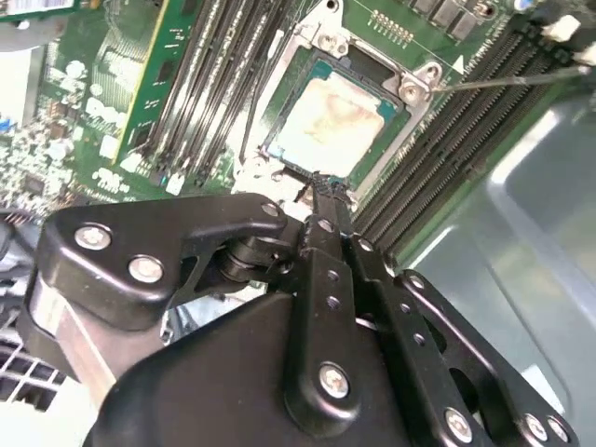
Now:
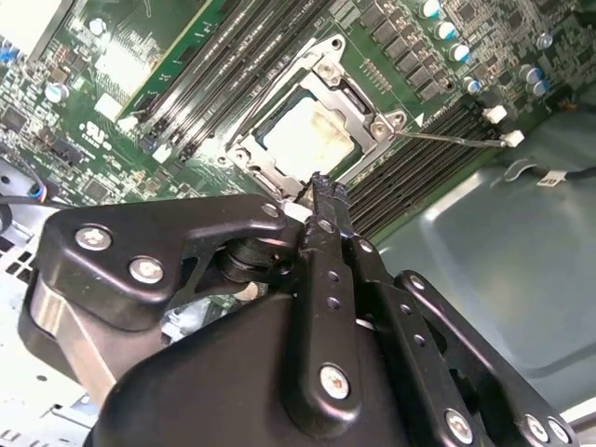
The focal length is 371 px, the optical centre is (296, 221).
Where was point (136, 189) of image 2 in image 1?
hidden
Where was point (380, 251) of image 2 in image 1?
[446, 231]
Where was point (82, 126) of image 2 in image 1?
[95, 174]
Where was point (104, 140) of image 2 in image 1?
[121, 182]
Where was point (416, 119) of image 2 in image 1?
[455, 66]
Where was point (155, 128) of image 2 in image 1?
[161, 158]
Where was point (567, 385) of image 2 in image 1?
out of view
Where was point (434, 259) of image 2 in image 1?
[514, 231]
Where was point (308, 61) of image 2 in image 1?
[305, 37]
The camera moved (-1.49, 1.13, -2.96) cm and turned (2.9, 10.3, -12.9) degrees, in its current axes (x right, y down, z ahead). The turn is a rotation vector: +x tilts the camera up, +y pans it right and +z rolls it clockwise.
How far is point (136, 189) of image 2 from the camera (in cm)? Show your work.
Same point in image 1: hidden, so can't triangulate
Depth by eye ≈ 23.8 cm
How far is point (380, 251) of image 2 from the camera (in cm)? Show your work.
Same point in image 1: (446, 231)
Lens distortion: small
Without the rotation = (446, 231) rotated by (-2.9, -10.3, 12.9) degrees = (366, 273)
Disparity in y = 273 − 251 = 22 px
Pixels from centre = 273 − 221 = 52 px
Depth = (focal length × move down − pixels from centre × move ahead) / disparity = (371 × 1.13 − 52 × (-2.96)) / 22 = (419.23 − (-153.92)) / 22 = 573.15 / 22 = 26.1 cm
